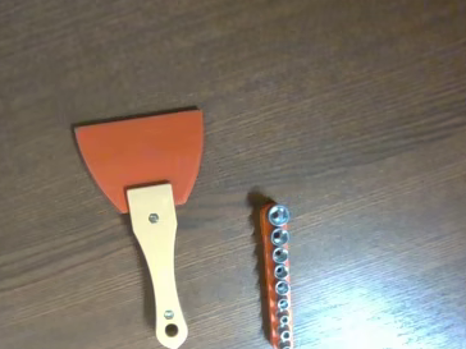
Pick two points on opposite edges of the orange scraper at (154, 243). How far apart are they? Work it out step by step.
True size ≈ 18.1 cm
Endpoints: (137, 118), (170, 348)
Apparent size = sqrt((170 - 137)^2 + (348 - 118)^2) = 232 px
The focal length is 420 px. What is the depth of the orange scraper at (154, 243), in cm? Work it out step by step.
Distance = focal length * true size / apparent size = 420 * 18.1 / 232 = 32.8 cm
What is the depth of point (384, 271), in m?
0.343
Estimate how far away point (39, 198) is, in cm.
32.7
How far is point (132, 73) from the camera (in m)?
0.322
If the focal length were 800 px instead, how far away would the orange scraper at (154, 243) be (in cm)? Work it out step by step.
Distance = focal length * true size / apparent size = 800 * 18.1 / 232 = 62.4 cm
